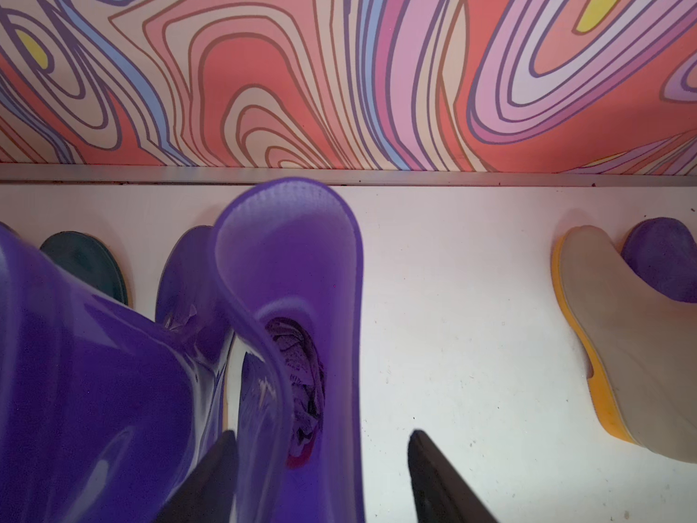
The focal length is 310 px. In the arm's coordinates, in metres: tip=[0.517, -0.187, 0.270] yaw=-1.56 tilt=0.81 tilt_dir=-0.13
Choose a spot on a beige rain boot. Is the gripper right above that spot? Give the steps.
Beige rain boot: pixel (677, 381)
Going straight down, the gripper lands at: (287, 405)
Gap right in the picture ≈ 0.359 m
Gap up in the picture ≈ 0.021 m
Picture right, in the arm's axes = (cos(yaw), sin(yaw)) = (cos(-1.56), sin(-1.56)) = (0.011, -1.000)
Picture up, in the arm's axes = (-sin(yaw), cos(yaw)) = (1.000, 0.011)
Move = gap right * picture right + gap up * picture up = 0.359 * (0.011, -1.000) + 0.021 * (1.000, 0.011) = (0.025, -0.359) m
Target = tip + move = (0.517, -0.187) + (0.025, -0.359) = (0.542, -0.546) m
Length of the move = sqrt(0.025^2 + (-0.359)^2) = 0.360 m
Lined up (within 0.02 m)? 0.360 >= 0.02, so no
